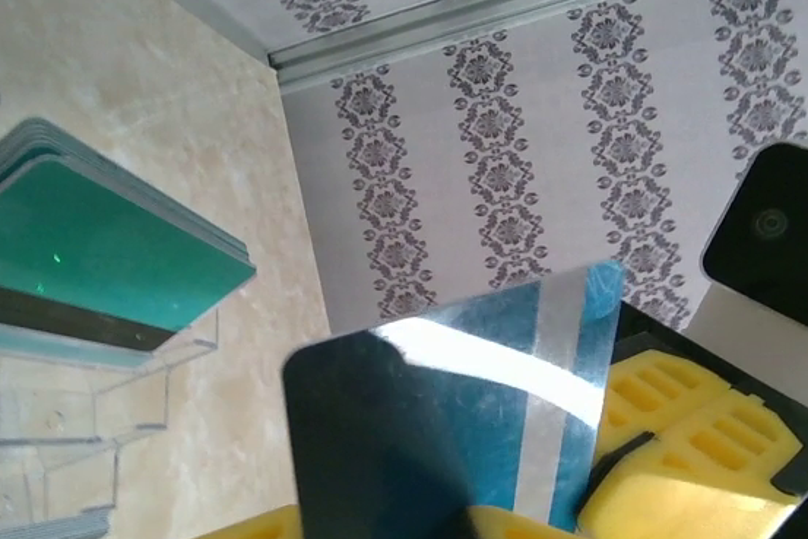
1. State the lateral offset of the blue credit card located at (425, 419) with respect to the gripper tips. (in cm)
0.4 right
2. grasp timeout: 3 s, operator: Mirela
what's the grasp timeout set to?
3 s
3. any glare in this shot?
yes, a bright streak across the held card
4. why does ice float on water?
Ice is less dense than liquid water because its molecules are spaced further apart when frozen.
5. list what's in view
A shiny card in the gripper, a stack of green cards, clear plastic stepped pieces, yellow gripper parts, a black rounded piece, patterned wallpaper and a beige mottled surface.
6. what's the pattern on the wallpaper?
columns of dark ornate floral motifs
